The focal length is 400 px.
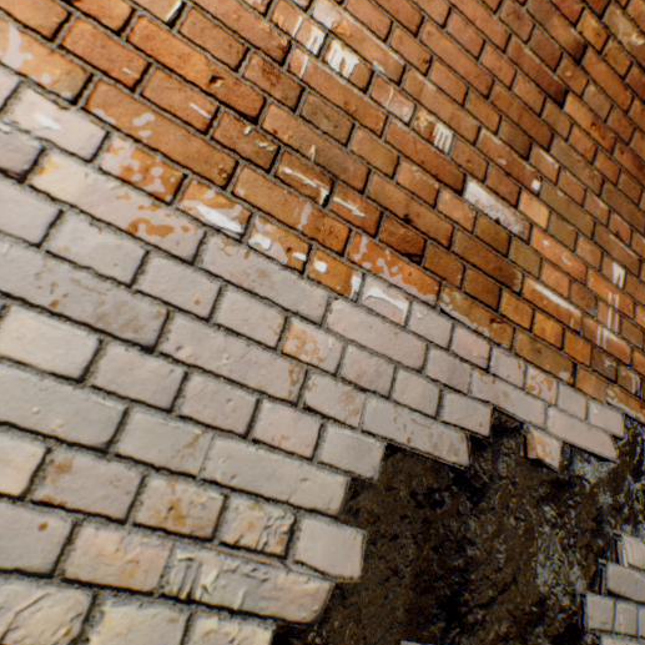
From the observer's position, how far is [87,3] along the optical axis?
0.73 meters

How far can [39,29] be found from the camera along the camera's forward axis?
0.68 m

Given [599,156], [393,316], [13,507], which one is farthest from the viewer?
[599,156]

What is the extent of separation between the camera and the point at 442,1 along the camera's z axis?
120 cm

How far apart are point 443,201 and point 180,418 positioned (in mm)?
916

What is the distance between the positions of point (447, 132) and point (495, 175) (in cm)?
22

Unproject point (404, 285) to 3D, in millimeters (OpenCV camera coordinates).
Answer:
(212, -100, 1054)

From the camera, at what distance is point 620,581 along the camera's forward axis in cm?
128

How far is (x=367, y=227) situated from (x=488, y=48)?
821 millimetres

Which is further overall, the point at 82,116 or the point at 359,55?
the point at 359,55

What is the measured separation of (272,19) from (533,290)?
109 centimetres

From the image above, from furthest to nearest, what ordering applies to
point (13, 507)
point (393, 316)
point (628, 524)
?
point (628, 524) > point (393, 316) > point (13, 507)

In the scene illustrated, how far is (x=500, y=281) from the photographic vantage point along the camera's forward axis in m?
1.25

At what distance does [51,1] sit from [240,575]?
3.68 feet

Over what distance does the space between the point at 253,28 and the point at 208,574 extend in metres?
1.16

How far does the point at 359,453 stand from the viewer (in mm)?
892

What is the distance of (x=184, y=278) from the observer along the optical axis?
2.51 ft

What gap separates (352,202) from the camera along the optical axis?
1.00 metres

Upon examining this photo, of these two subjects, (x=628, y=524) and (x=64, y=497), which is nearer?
(x=64, y=497)

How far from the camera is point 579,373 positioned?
4.55 ft

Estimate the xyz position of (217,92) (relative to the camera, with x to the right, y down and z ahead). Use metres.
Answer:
(-0.23, -0.51, 0.85)

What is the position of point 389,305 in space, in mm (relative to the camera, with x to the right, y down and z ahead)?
(167, -46, 1019)
